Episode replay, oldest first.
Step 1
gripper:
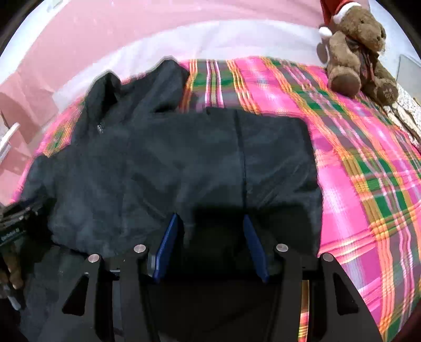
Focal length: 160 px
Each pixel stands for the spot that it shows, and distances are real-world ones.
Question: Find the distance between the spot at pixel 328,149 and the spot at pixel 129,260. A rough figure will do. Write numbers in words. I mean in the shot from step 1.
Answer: Twenty-seven centimetres

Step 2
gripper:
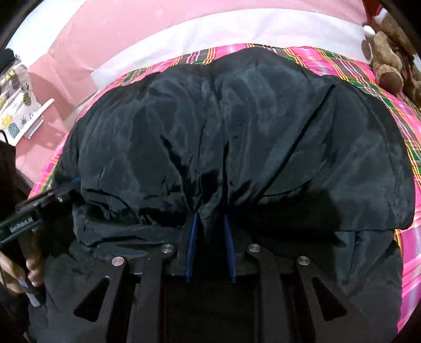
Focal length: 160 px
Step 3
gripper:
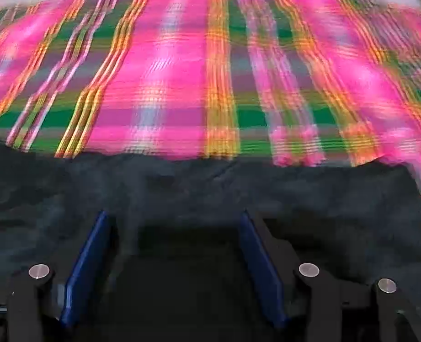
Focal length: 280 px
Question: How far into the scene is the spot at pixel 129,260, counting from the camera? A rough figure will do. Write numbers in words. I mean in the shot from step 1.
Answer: Six centimetres

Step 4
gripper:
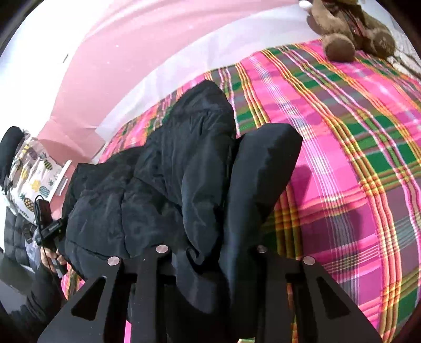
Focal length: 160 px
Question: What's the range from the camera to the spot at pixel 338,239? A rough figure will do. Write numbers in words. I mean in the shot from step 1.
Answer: Twelve centimetres

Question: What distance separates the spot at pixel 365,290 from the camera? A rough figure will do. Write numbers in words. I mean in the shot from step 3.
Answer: Seven centimetres

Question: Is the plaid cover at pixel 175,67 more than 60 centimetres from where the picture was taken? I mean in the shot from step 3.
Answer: No

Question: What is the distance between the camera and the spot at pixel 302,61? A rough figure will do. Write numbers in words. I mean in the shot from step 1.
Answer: Forty-five centimetres

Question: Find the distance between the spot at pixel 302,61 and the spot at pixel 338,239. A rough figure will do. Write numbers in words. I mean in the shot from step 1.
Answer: Sixty-seven centimetres

